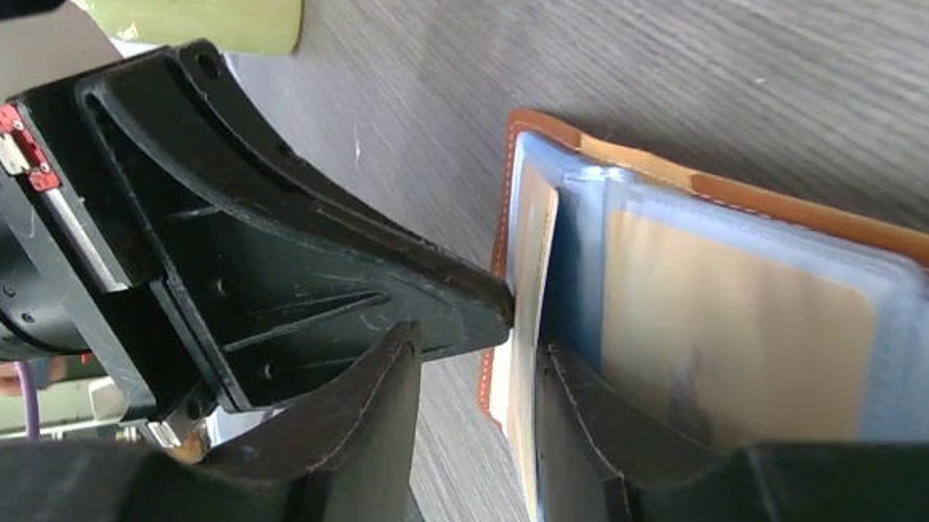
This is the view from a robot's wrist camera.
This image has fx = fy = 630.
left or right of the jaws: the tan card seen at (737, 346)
right
